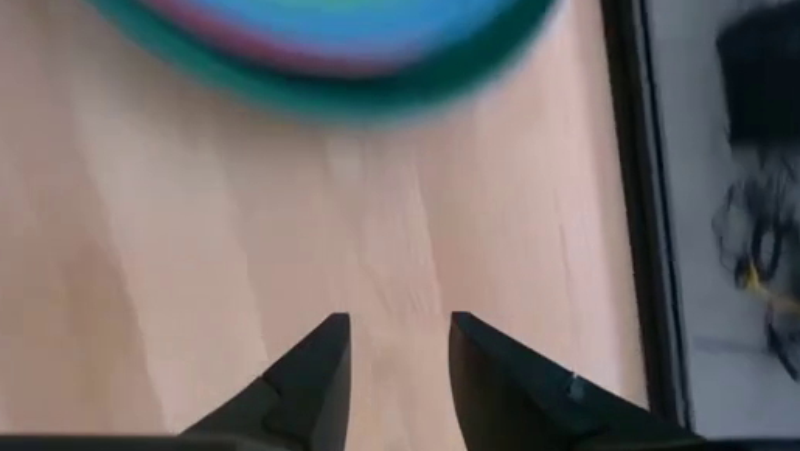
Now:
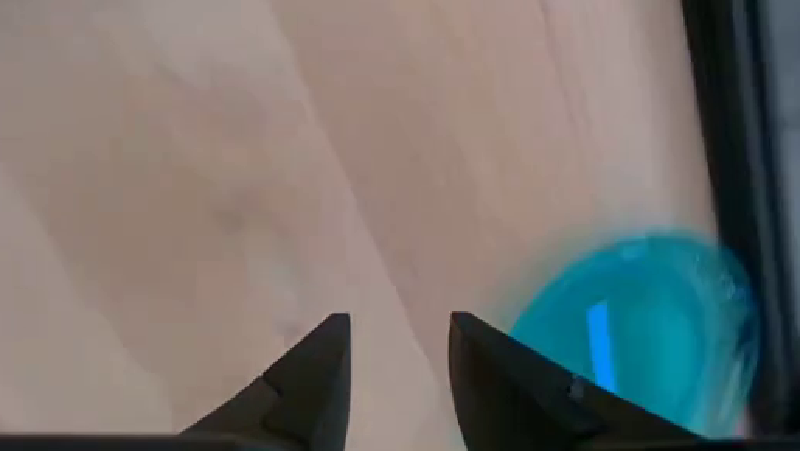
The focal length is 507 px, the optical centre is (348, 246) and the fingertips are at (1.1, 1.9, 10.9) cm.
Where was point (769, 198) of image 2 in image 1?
[681, 383]
